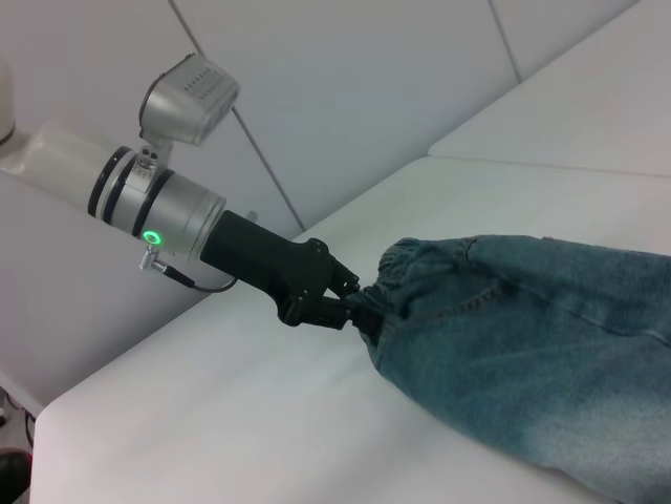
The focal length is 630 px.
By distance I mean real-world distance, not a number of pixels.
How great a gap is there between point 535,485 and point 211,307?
53.8 cm

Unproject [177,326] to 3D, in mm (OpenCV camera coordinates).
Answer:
(-207, 91, 802)

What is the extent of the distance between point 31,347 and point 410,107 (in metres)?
0.58

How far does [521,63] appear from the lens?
93.2cm

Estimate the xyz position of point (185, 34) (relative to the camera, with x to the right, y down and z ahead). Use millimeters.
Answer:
(-185, -257, 751)

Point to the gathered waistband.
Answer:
(404, 267)

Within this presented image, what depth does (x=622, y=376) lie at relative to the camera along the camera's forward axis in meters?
0.36

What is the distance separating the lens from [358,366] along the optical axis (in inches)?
20.30

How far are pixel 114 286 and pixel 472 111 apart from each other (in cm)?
54.9

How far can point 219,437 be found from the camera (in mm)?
527

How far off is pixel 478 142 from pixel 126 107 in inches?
17.31

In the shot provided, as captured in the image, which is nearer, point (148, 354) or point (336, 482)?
point (336, 482)

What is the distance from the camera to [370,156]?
2.908 ft

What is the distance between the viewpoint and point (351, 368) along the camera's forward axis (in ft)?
1.70

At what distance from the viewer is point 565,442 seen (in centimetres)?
34.0

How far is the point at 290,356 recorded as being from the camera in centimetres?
58.5

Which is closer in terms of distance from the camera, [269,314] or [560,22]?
[269,314]

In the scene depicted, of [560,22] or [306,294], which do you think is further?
[560,22]
